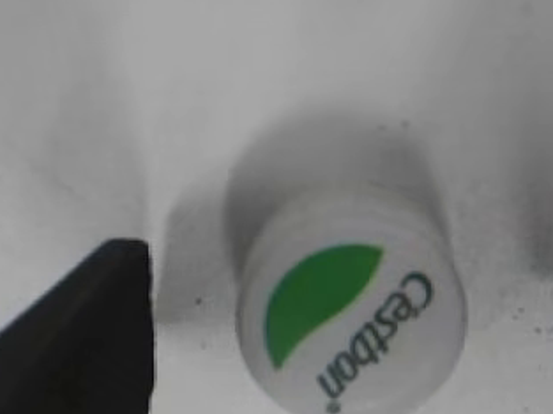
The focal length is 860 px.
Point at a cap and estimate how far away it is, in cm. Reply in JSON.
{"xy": [354, 321], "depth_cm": 11.2}
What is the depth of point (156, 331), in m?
0.124
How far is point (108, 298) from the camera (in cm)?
10.1
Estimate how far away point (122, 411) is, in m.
0.106
